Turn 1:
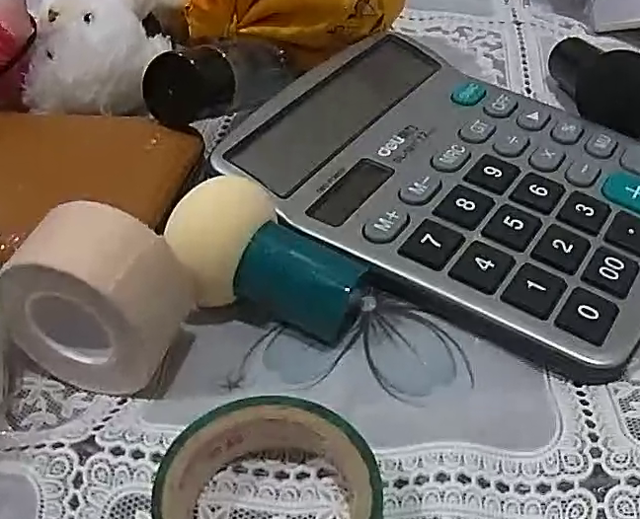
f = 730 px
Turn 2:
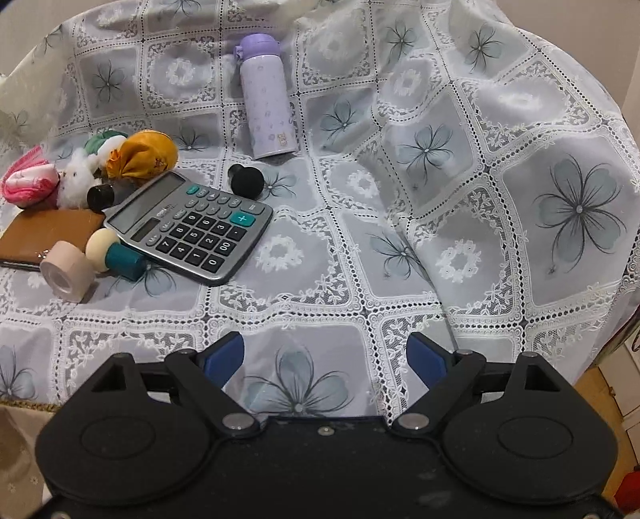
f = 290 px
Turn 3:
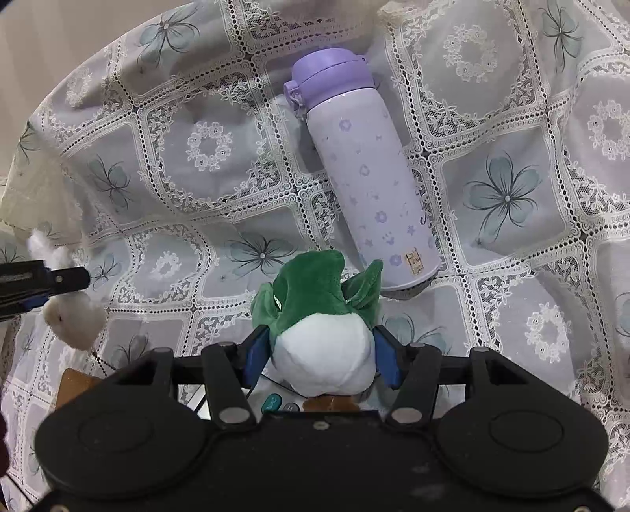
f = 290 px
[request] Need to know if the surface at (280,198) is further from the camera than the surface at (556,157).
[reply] yes
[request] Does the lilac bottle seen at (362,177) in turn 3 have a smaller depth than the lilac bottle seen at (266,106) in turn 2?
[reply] yes
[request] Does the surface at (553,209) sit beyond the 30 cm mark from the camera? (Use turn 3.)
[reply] no
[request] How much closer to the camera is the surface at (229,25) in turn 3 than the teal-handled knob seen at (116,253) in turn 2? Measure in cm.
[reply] 3.8 cm
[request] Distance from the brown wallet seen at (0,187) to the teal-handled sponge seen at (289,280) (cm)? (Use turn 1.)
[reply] 11.2 cm
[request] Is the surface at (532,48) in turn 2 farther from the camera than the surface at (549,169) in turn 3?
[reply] yes
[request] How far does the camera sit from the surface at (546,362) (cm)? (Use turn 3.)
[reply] 15.6 cm
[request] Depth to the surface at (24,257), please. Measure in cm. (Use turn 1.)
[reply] 17.3 cm
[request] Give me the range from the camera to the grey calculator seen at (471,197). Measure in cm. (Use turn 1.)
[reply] 22.9 cm
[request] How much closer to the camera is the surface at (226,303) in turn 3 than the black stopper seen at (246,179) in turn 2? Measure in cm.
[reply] 5.1 cm
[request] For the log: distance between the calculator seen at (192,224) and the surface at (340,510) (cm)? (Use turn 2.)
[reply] 26.7 cm
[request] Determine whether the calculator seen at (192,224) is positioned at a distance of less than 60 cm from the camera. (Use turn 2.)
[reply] yes
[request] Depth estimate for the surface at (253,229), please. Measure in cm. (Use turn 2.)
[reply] 27.1 cm
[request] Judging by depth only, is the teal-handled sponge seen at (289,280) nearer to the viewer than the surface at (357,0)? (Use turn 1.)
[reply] yes
